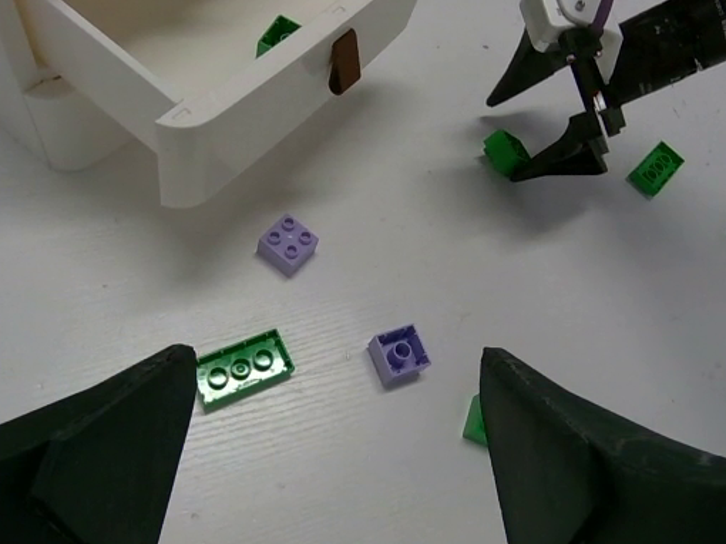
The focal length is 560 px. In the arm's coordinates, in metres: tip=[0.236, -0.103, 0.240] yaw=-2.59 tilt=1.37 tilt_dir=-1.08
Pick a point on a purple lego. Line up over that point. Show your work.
Purple lego: at (288, 244)
Where the gripper would land: (249, 486)
Offset right in the image ≈ 0.012 m
Offset up in the image ≈ 0.162 m
Image right, in the arm's axes = (cos(yaw), sin(yaw)) = (cos(-2.59), sin(-2.59)) = (-0.852, -0.524)
Image up, in the arm's axes = (-sin(yaw), cos(yaw)) = (0.524, -0.852)
Move = offset right × image right + offset up × image up = 0.012 × (-0.852, -0.524) + 0.162 × (0.524, -0.852) = (0.075, -0.144) m
Goal = tip + move = (0.236, -0.103) + (0.075, -0.144) = (0.311, -0.247) m
Distance to move = √(0.075² + (-0.144)²) = 0.162 m
Lined up already (within 0.02 m)? 0.162 ≥ 0.02, so no
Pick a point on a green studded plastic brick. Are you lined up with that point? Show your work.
Green studded plastic brick: at (254, 365)
Where the gripper would land: (249, 486)
Offset right in the image ≈ -0.004 m
Offset up in the image ≈ 0.076 m
Image right, in the arm's axes = (cos(yaw), sin(yaw)) = (cos(-2.59), sin(-2.59)) = (-0.852, -0.524)
Image up, in the arm's axes = (-sin(yaw), cos(yaw)) = (0.524, -0.852)
Move = offset right × image right + offset up × image up = -0.004 × (-0.852, -0.524) + 0.076 × (0.524, -0.852) = (0.043, -0.063) m
Goal = tip + move = (0.236, -0.103) + (0.043, -0.063) = (0.279, -0.166) m
Distance to move = √(0.043² + (-0.063)²) = 0.076 m
Lined up (within 0.02 m)? 0.076 ≥ 0.02, so no
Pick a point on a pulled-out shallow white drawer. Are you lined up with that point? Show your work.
Pulled-out shallow white drawer: at (153, 30)
Where the gripper would land: (249, 486)
Offset right in the image ≈ -0.095 m
Offset up in the image ≈ 0.267 m
Image right, in the arm's axes = (cos(yaw), sin(yaw)) = (cos(-2.59), sin(-2.59)) = (-0.852, -0.524)
Image up, in the arm's axes = (-sin(yaw), cos(yaw)) = (0.524, -0.852)
Move = offset right × image right + offset up × image up = -0.095 × (-0.852, -0.524) + 0.267 × (0.524, -0.852) = (0.221, -0.178) m
Goal = tip + move = (0.236, -0.103) + (0.221, -0.178) = (0.457, -0.281) m
Distance to move = √(0.221² + (-0.178)²) = 0.284 m
Lined up (within 0.02 m)? 0.284 ≥ 0.02, so no
